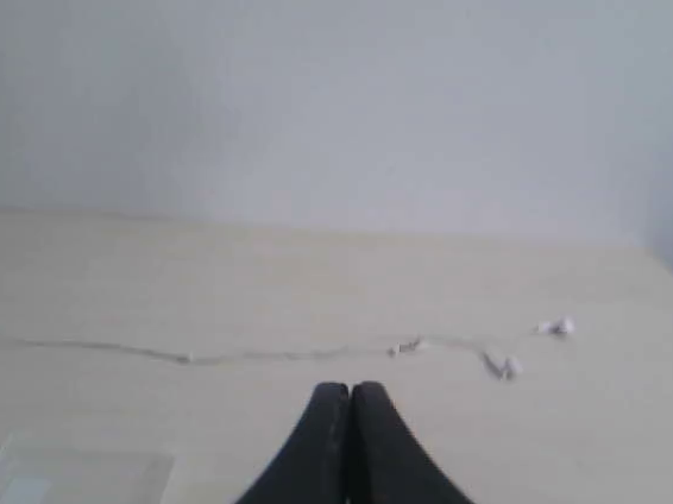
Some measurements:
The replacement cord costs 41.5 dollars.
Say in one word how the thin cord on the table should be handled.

Gently

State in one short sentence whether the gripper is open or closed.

The gripper is closed.

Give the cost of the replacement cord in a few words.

41.5 dollars

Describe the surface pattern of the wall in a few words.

Plain, with no visible pattern

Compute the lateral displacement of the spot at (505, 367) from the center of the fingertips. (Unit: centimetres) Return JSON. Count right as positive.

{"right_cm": 13.8}

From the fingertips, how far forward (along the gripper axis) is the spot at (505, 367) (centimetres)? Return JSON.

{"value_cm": 32.8}

